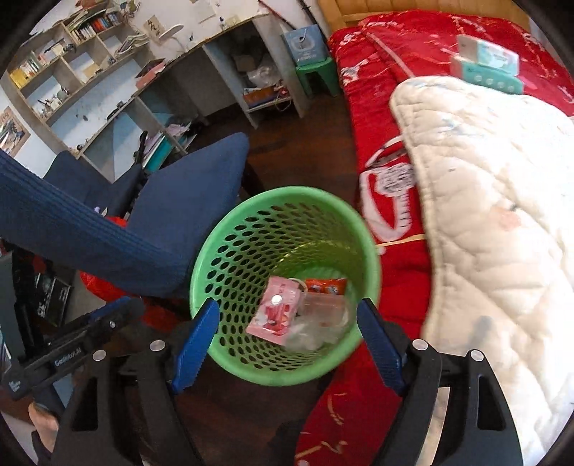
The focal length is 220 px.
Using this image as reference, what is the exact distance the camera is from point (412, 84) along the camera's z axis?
0.835 ft

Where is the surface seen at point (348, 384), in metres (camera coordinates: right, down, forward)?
(0.064, 0.143, 0.186)

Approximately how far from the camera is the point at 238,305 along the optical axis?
0.385 m

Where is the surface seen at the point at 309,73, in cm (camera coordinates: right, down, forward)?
(15.6, -117.4, 117.8)

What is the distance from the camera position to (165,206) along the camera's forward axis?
0.491 m

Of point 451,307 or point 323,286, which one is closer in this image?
point 451,307

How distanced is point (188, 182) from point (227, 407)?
0.742 meters

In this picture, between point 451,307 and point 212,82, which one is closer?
point 451,307

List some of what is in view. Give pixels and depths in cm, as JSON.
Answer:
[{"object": "pink wrapper", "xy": [275, 311], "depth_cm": 39.0}, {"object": "green basket", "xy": [229, 251], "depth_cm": 36.5}]

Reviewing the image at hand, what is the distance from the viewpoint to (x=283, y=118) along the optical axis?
1.339 m

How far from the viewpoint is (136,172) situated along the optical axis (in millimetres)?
910

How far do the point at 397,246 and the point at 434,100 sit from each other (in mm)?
223

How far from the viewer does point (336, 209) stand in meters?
0.271

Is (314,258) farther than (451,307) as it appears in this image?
Yes

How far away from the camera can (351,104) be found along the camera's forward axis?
1.377 feet

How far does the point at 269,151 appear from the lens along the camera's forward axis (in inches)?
47.28

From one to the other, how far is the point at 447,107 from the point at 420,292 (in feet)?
0.791

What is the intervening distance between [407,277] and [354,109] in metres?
0.390
